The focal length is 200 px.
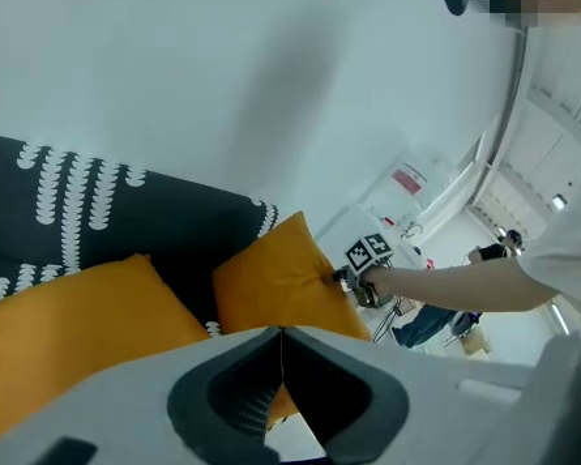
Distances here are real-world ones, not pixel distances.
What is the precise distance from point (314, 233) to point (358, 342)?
3.447ft

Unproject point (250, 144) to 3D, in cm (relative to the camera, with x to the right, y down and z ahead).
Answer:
(-11.9, -26.3, 54.9)

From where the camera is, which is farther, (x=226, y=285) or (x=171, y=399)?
(x=226, y=285)

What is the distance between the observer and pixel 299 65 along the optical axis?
0.435 meters

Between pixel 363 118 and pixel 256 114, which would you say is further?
pixel 363 118

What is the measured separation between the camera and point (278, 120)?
1.759 feet

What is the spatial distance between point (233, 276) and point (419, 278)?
51.9cm

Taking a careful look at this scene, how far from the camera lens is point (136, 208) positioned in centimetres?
42.1

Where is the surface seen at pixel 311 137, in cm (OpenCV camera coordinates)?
(7.4, -32.6, 63.9)

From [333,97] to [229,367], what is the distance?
71.0cm

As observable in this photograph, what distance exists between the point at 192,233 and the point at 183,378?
1.914 ft

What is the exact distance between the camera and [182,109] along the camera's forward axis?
382 mm

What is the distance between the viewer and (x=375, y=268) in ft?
1.360

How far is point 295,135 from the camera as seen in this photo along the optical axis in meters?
0.602

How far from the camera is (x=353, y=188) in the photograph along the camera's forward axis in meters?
0.998

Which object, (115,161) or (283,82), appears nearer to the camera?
(115,161)

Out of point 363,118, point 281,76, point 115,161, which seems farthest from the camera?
point 363,118

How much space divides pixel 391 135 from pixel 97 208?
112.8cm

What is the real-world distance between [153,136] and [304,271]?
529 mm

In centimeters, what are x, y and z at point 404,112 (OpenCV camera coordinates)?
(52.5, -54.5, 75.6)

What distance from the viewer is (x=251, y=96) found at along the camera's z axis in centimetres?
44.5

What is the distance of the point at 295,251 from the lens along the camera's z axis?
1.913 ft

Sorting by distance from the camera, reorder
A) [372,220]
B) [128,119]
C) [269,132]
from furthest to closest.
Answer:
[372,220], [269,132], [128,119]
